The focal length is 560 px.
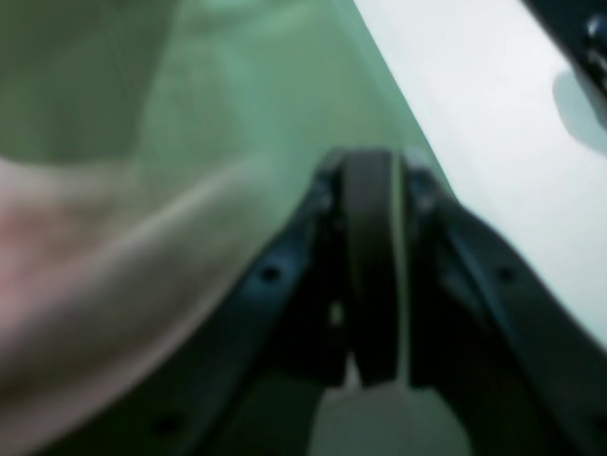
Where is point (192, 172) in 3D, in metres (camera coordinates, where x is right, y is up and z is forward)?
(-0.060, 0.031, 0.328)

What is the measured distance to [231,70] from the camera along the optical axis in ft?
1.162

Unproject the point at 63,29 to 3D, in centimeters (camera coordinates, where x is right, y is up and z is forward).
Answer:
(-14.3, 12.1, 36.9)

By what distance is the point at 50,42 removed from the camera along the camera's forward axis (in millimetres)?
365

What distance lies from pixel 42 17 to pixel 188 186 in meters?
0.153

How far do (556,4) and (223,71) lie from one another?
0.769 feet

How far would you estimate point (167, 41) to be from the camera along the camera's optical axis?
365 millimetres

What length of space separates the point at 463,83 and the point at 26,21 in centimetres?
27.2

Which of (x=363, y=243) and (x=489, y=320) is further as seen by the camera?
(x=363, y=243)

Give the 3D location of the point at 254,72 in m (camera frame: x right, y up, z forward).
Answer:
(-0.028, 0.095, 0.352)

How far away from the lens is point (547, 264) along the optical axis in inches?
12.08

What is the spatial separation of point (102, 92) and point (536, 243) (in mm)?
271

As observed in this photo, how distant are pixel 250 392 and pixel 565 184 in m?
0.312

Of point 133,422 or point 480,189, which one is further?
point 480,189

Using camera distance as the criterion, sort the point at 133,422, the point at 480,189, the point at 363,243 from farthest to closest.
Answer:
the point at 480,189, the point at 363,243, the point at 133,422

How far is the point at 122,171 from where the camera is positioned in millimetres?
322

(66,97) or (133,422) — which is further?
(66,97)

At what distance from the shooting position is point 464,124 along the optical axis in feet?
1.114

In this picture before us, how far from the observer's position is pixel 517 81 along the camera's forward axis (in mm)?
352

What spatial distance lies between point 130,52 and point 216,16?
2.24 inches

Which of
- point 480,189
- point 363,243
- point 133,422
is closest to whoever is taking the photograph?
point 133,422

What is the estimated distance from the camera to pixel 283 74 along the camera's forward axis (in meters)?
0.350

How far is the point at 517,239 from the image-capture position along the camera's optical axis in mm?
313
